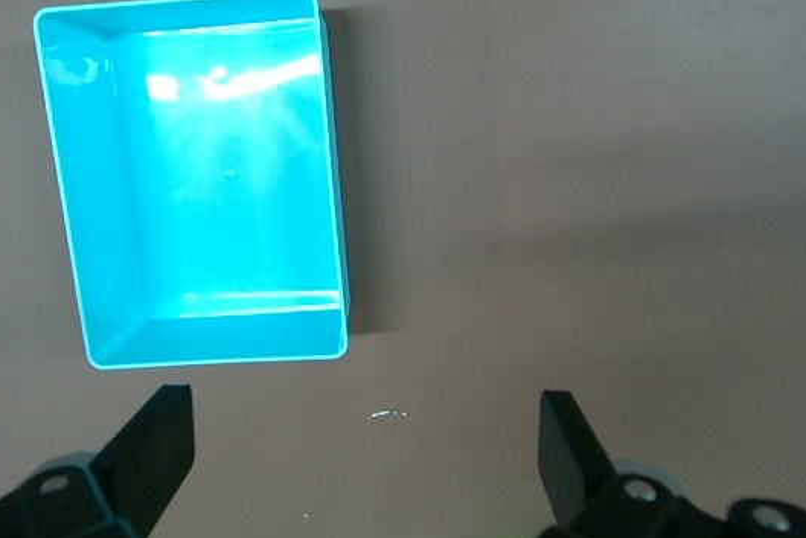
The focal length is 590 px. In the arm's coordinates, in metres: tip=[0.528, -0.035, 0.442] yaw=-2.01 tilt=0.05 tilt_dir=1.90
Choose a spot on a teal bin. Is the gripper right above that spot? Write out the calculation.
Teal bin: at (334, 208)
Going straight down, the gripper lands at: (408, 208)
Gap right in the image ≈ -0.065 m
Gap up in the image ≈ 0.013 m
Image right, in the arm's axes = (cos(yaw), sin(yaw)) = (cos(-2.01), sin(-2.01)) = (-0.425, -0.905)
Image up, in the arm's axes = (-sin(yaw), cos(yaw)) = (0.905, -0.425)
Move = gap right × image right + gap up × image up = -0.065 × (-0.425, -0.905) + 0.013 × (0.905, -0.425) = (0.039, 0.053) m
Target = tip + move = (0.528, -0.035) + (0.039, 0.053) = (0.567, 0.018) m
Length of the move = √(0.039² + 0.053²) = 0.066 m
Lined up (within 0.02 m)? 0.066 ≥ 0.02, so no
